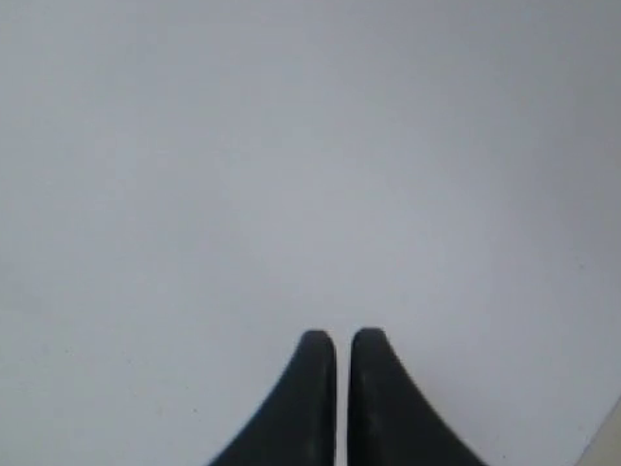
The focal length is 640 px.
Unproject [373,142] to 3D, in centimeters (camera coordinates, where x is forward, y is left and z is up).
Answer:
(63.5, -6.3, 9.1)

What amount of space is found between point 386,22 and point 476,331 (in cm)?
32.3

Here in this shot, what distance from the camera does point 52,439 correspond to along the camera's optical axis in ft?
2.64

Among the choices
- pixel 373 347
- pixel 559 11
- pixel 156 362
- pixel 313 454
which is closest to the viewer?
pixel 313 454

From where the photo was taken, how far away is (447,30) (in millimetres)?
592

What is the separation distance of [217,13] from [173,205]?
0.682 ft

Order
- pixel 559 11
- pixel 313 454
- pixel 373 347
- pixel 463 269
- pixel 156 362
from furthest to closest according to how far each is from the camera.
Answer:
pixel 156 362 → pixel 463 269 → pixel 559 11 → pixel 373 347 → pixel 313 454

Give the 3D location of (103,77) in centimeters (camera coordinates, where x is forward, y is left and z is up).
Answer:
(68.6, 21.9, 16.6)

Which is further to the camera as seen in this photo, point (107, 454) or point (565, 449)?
point (107, 454)

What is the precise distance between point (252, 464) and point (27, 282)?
757mm

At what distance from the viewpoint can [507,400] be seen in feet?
2.20

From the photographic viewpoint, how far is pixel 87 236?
28.90 inches

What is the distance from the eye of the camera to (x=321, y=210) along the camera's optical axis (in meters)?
0.67

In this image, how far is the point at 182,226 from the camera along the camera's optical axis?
707 mm

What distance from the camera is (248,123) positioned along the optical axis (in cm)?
66.3

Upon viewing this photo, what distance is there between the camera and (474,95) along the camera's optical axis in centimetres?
60.1

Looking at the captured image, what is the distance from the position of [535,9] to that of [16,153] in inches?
22.25

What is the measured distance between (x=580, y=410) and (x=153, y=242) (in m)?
0.48

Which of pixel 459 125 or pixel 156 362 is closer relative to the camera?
pixel 459 125

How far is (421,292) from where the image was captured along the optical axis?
661 mm

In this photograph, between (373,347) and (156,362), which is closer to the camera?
(373,347)

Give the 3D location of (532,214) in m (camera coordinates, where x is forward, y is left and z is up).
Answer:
(0.618, -0.217, 0.018)

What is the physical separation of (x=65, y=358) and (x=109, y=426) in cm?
9.5
